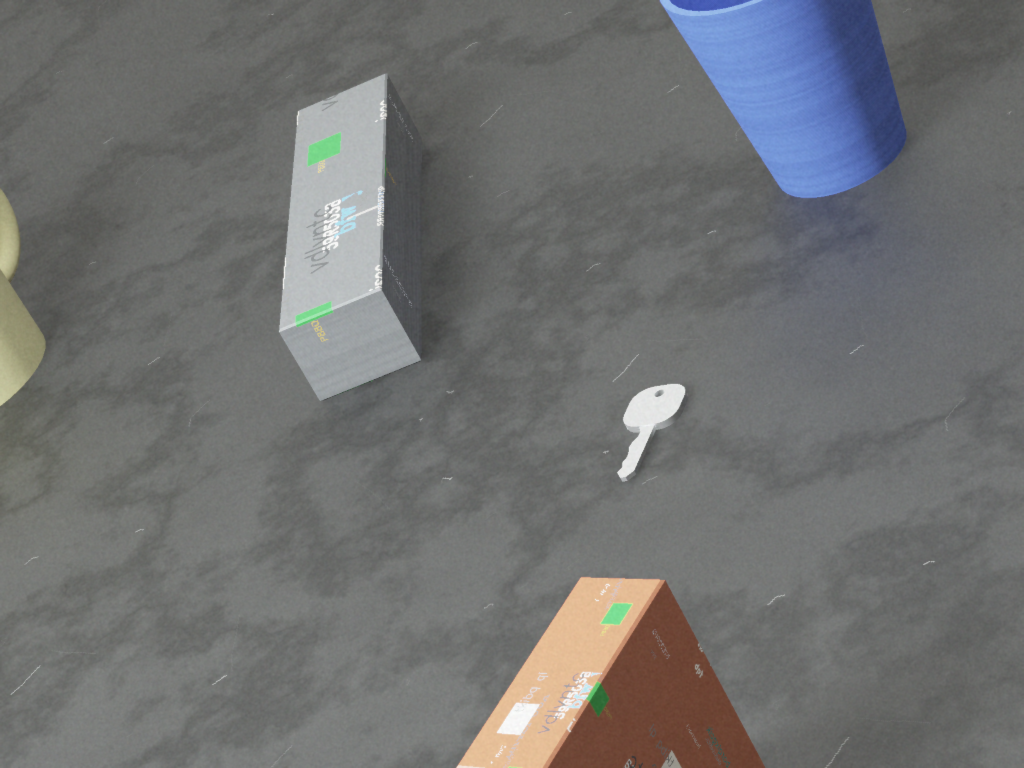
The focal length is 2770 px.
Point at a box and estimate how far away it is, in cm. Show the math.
Location: (354, 240)
Edges: (287, 236), (421, 238)
Size in the image = sqrt((421 - 287)^2 + (238 - 236)^2) = 134 px
True size: about 5.7 cm
Depth = focal length * true size / size in the image = 2770 * 5.7 / 134 = 117.8 cm
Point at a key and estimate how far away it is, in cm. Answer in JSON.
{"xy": [650, 419], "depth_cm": 96.9}
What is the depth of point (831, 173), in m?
1.036
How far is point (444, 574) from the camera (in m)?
0.953
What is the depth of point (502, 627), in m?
0.913
